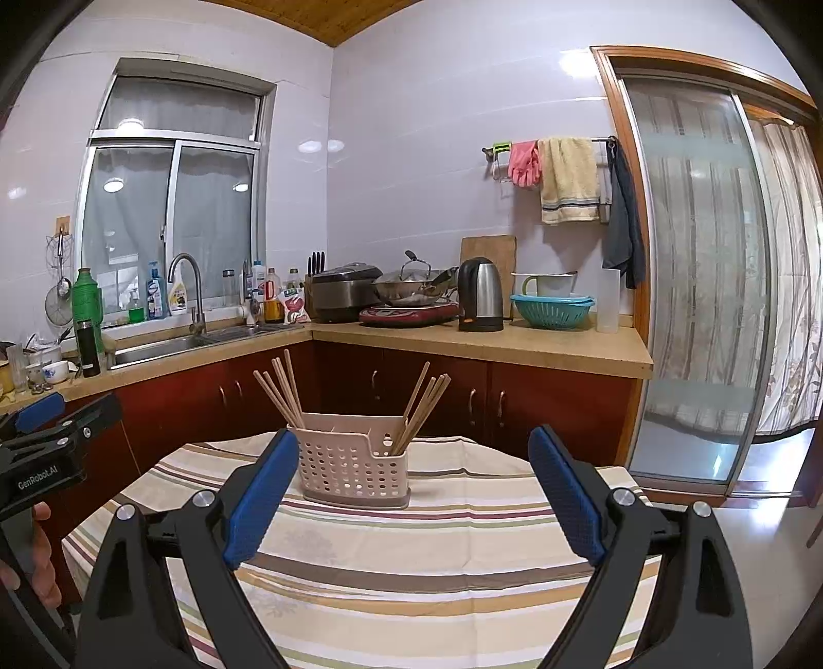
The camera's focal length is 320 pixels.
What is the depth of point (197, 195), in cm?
131.0
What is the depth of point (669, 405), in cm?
112.7
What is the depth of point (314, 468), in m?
0.465
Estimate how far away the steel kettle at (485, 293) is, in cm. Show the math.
Actual span ≈ 13.7 cm
Endpoints: (458, 295), (501, 293)
Apparent span = √((501 − 458)² + (295 − 293)²) = 43 px
Depth = focal length × actual span ÷ apparent span = 320 × 13.7 ÷ 43 = 102.0 cm
